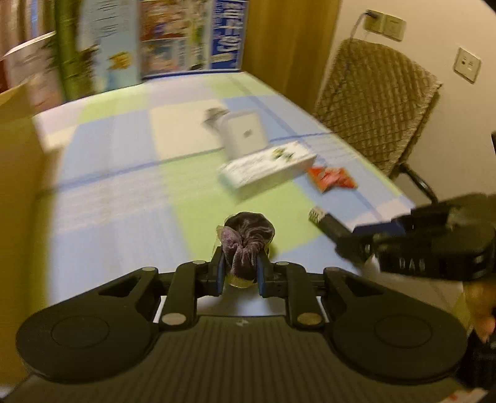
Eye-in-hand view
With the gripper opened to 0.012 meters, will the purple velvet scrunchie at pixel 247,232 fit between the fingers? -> No
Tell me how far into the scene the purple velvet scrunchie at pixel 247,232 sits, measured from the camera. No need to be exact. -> ~15 centimeters
